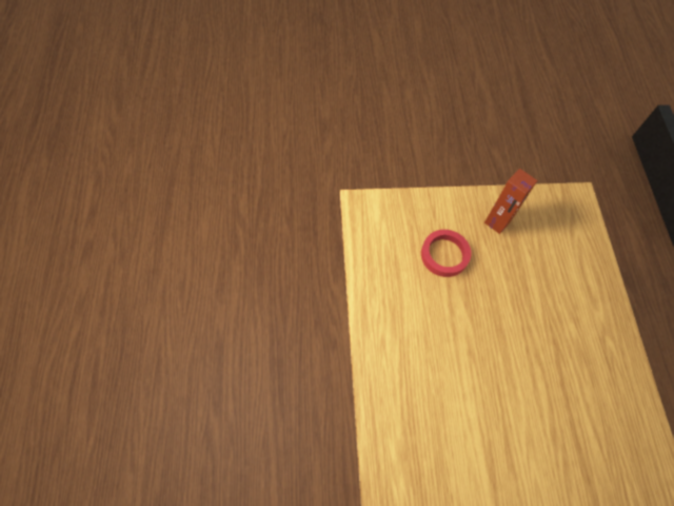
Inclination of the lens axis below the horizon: 64 deg
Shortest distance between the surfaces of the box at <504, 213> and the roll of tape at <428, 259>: 2.9 inches
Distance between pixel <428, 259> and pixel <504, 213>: 7.4 inches
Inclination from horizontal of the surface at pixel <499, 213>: 90 deg
